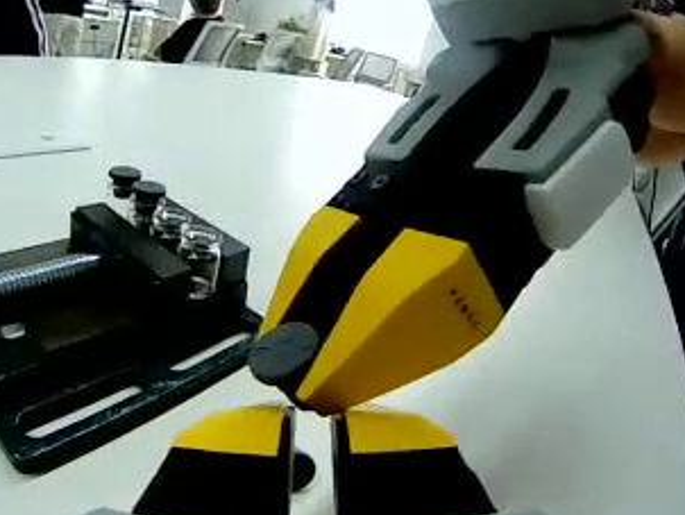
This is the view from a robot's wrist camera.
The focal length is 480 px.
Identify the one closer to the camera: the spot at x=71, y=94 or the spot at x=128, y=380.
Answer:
The spot at x=128, y=380 is the nearer one.
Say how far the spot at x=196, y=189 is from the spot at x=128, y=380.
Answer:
That's roughly 25.4 cm.
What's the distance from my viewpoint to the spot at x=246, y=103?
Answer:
The depth is 85.4 cm.
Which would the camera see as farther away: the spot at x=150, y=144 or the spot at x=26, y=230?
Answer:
The spot at x=150, y=144 is further.
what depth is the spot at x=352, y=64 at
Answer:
Maybe 455.3 cm.
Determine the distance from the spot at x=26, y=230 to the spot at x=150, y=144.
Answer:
Somewhere around 25.2 cm.
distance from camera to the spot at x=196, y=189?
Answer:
I'd say 41.2 cm.
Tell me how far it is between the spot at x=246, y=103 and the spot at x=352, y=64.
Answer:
They're about 406.2 cm apart.
